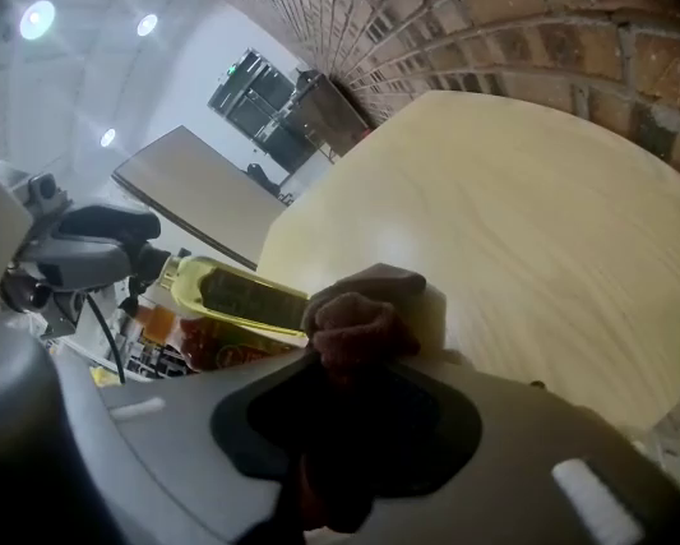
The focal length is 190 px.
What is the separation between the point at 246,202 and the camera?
172.9 centimetres

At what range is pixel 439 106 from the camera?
0.850 ft

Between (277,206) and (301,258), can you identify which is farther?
(277,206)

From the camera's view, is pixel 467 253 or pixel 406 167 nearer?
pixel 467 253

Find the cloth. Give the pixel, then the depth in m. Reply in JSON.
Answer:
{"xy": [357, 319], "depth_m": 0.094}

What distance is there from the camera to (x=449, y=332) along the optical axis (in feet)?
0.391

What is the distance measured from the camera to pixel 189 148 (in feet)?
4.414

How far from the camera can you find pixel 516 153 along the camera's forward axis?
0.126 metres

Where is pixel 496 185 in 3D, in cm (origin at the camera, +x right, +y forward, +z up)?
(14.2, 13.3, 7.6)

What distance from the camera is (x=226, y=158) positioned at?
1.656m

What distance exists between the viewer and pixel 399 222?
0.201m

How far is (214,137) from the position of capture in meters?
3.722

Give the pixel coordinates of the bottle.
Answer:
(240, 299)

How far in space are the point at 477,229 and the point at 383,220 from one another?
111 millimetres

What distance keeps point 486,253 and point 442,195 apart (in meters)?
0.084

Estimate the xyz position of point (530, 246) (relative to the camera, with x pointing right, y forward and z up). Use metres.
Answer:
(0.132, 0.099, 0.015)

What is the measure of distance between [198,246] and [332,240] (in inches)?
63.10

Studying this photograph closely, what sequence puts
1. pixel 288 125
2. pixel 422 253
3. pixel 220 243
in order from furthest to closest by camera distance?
pixel 288 125 → pixel 220 243 → pixel 422 253

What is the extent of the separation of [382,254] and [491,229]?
10.7 centimetres
